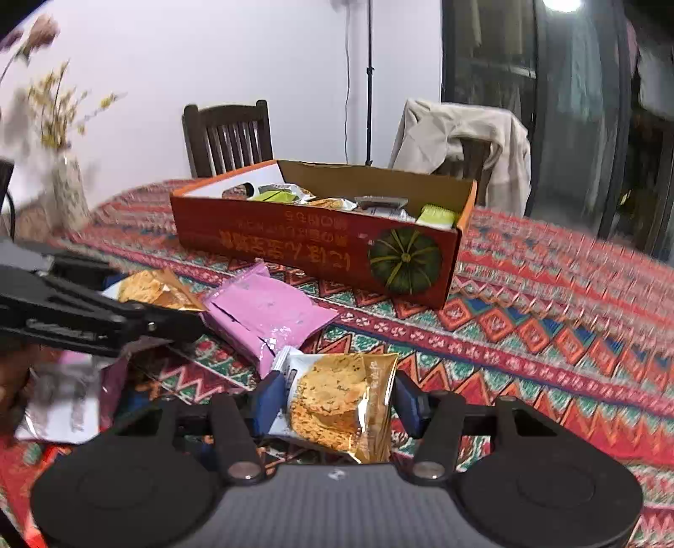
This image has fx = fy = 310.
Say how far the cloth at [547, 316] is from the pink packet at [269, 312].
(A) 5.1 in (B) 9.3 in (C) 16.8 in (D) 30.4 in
(B)
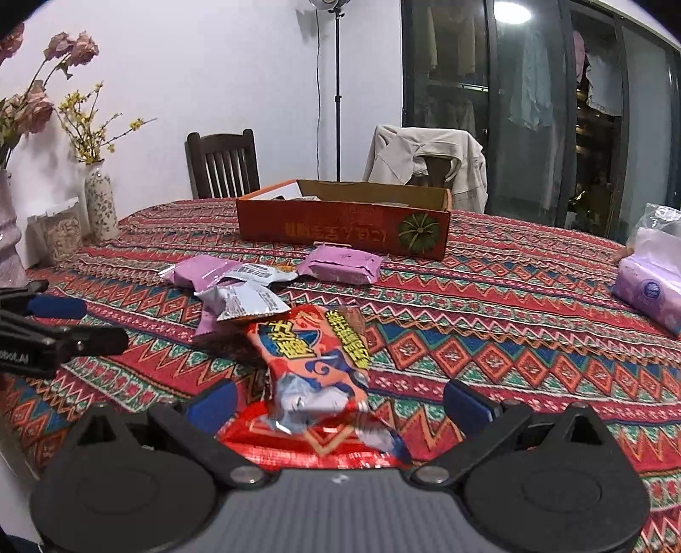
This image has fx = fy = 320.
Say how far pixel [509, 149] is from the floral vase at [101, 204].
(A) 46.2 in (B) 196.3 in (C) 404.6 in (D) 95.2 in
(D)
